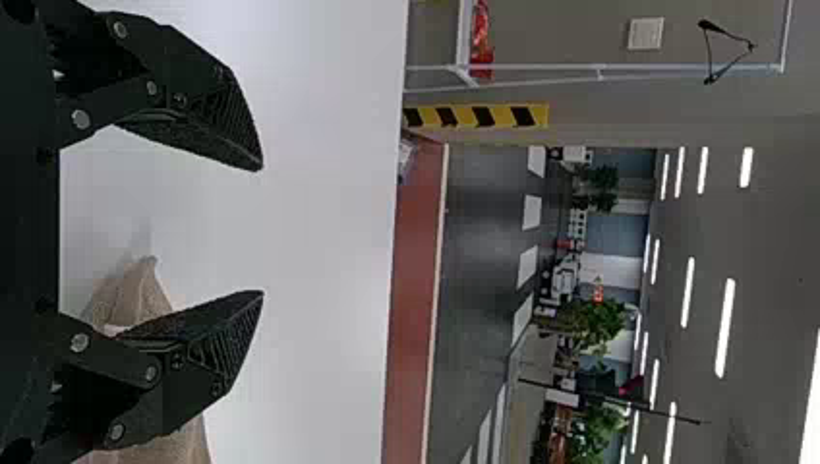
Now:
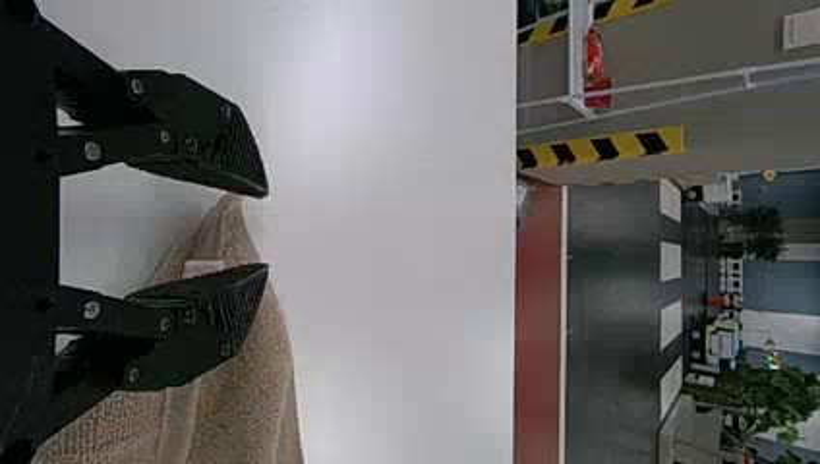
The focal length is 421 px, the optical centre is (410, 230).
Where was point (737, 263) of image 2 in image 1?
[583, 214]
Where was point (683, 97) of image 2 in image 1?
[550, 80]
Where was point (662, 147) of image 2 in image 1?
[530, 121]
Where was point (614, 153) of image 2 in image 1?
[490, 122]
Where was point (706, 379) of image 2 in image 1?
[549, 311]
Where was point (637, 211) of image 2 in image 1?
[508, 167]
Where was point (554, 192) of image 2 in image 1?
[436, 149]
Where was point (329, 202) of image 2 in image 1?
[230, 230]
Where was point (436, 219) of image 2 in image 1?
[325, 229]
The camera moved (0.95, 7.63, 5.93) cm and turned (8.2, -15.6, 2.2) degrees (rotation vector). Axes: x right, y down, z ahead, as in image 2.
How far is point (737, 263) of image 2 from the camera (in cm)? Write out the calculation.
In image 1: (583, 214)
Lens distortion: small
With the camera's turn undone = (583, 214) rotated by (-8.2, 15.6, -2.2) degrees = (740, 267)
Shift in y = 267 − 263 = 4 px, too small to triangulate
Depth ≈ 1244.5 cm
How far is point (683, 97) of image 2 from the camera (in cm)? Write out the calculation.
In image 1: (550, 80)
Lens distortion: small
With the camera's turn undone = (550, 80) rotated by (-8.2, 15.6, -2.2) degrees = (678, 122)
Shift in y = 122 − 97 = 25 px
Pixels from centre = 122 − 230 = -108 px
Depth = (focal length × move down − pixels from centre × move ahead) / shift = (421 × 7.63 − (-108) × 5.93) / 25 = (3212.23 − (-640.44)) / 25 = 3852.67 / 25 = 154.1 cm
